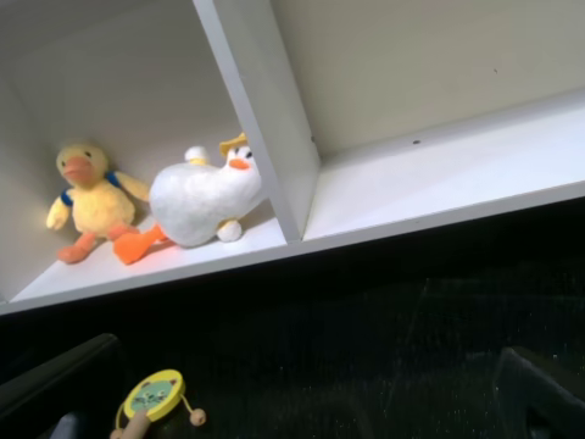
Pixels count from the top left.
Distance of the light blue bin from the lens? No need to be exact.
I don't see any light blue bin in this image.
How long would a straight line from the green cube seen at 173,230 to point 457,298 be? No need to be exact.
There isn't a green cube in this view.
Estimate the camera's range to the rattle drum. No need to be exact.
329 mm
